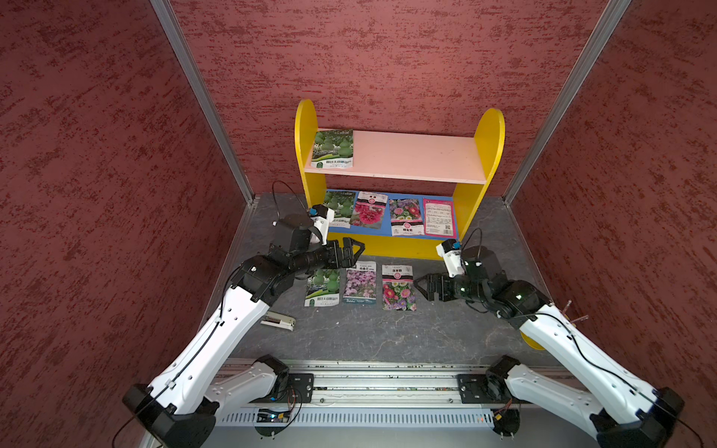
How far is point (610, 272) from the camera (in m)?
0.751
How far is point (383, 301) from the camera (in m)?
0.919
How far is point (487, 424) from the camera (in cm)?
70.7
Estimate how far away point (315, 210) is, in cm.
61.4
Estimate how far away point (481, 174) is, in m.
0.737
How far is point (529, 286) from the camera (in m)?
0.524
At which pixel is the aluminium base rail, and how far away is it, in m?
(306, 382), 0.757 m
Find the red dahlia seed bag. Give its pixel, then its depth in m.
(369, 212), 0.985 m
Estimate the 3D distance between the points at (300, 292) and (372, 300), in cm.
25.2
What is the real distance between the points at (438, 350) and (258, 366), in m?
0.511
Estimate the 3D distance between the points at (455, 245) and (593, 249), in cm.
47.9
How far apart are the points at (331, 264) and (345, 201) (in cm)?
44.8
